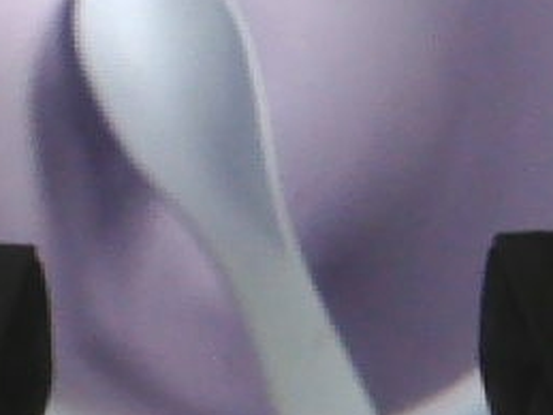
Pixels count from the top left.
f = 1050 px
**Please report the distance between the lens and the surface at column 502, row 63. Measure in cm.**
20.8 cm

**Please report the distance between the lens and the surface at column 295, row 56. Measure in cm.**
24.2 cm

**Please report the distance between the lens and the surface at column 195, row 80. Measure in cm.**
22.4 cm

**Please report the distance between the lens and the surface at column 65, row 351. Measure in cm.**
19.2 cm

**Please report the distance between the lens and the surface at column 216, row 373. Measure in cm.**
20.6 cm

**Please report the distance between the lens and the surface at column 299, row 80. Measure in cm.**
24.0 cm

